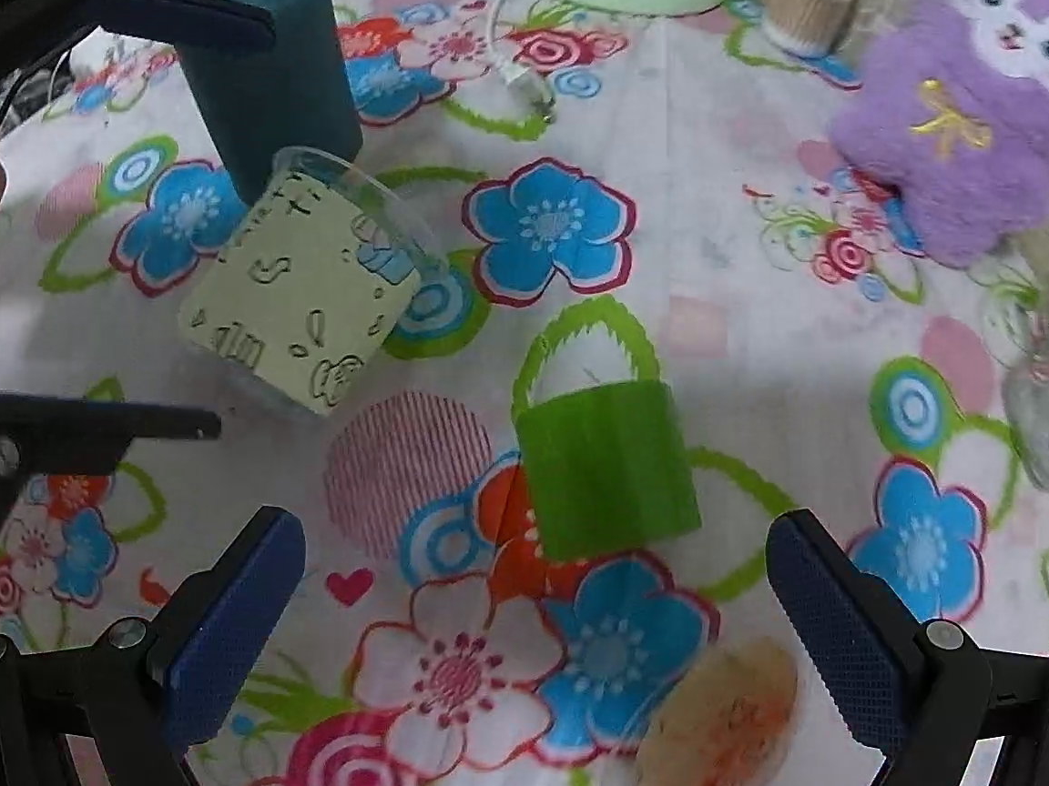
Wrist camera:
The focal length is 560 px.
* **camera range to the small green cup near <606, 466>:** 149 millimetres
* **the small green cup near <606, 466> aperture needed:** 47 millimetres
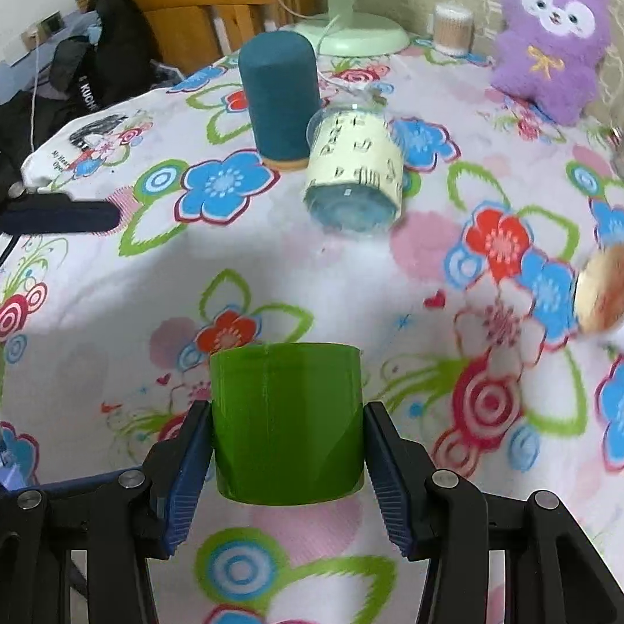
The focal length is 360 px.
* **camera range to the green cup near <288, 409>:** 96 millimetres
* **the green cup near <288, 409> aperture needed:** 45 millimetres
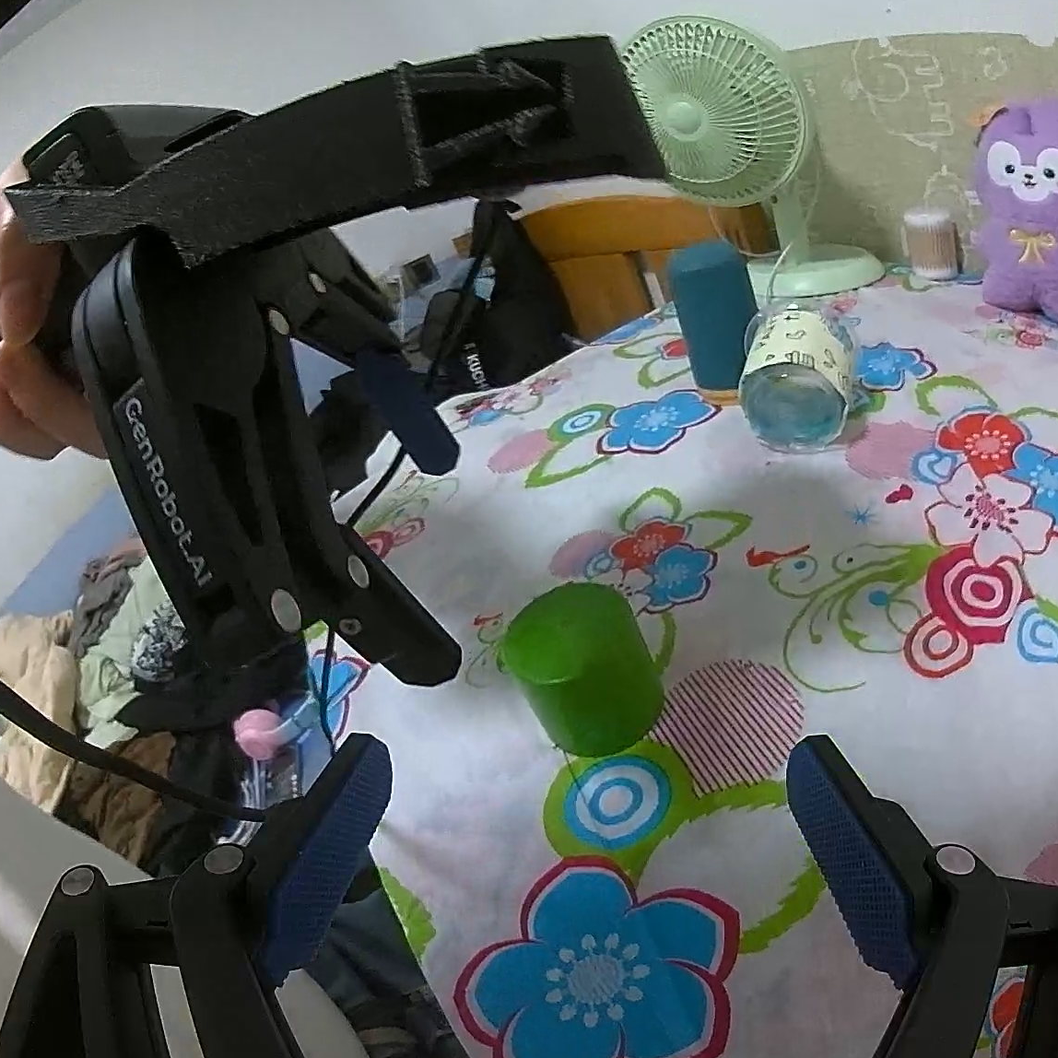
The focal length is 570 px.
* **camera range to the green fan near <737, 133>:** 378 millimetres
